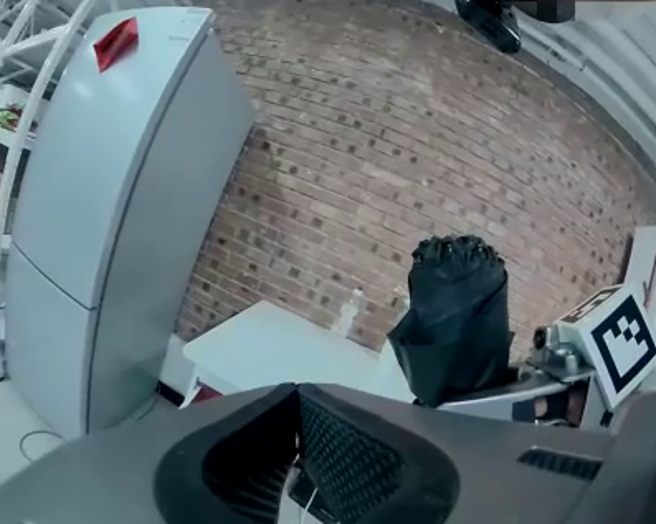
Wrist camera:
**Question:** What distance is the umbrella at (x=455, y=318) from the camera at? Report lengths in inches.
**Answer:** 7.2 inches

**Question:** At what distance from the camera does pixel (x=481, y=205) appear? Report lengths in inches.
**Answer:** 40.0 inches

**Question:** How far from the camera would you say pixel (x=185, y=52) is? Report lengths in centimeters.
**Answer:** 42.8 centimeters

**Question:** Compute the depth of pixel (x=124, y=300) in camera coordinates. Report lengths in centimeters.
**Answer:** 60.1 centimeters

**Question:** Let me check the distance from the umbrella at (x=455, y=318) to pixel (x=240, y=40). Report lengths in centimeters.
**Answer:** 154.4 centimeters

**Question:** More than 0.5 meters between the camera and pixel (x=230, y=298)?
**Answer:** Yep

